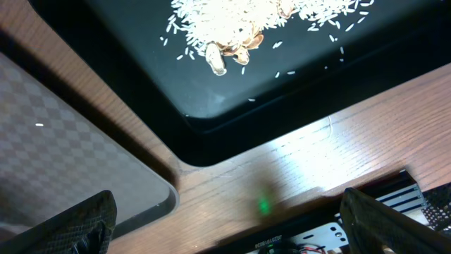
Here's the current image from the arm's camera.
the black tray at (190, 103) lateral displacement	left: 0.032m
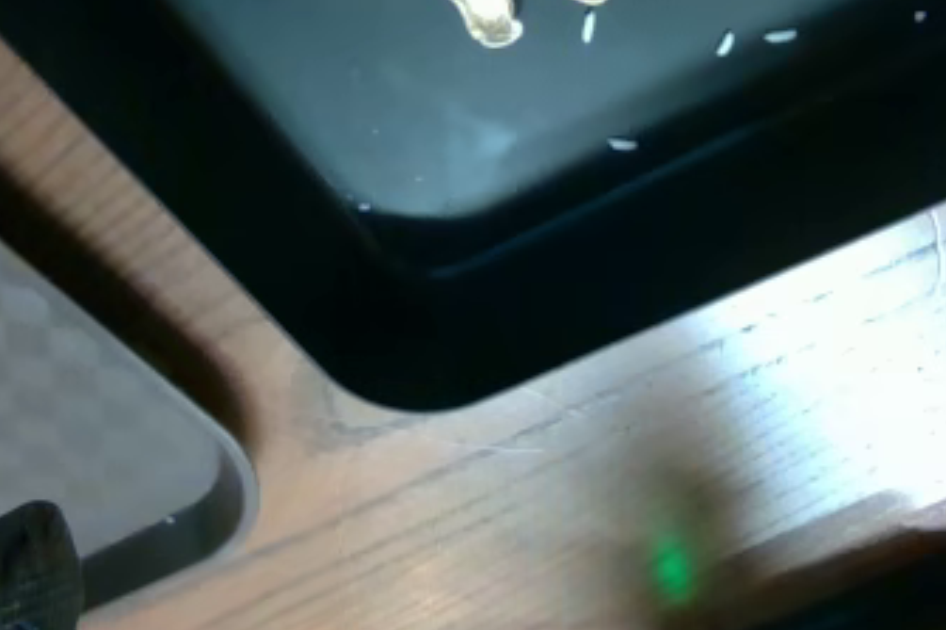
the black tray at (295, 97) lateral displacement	left: 0.050m
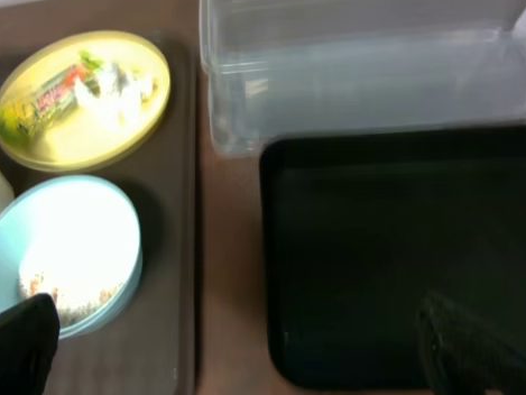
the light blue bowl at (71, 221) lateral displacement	left: 0.137m
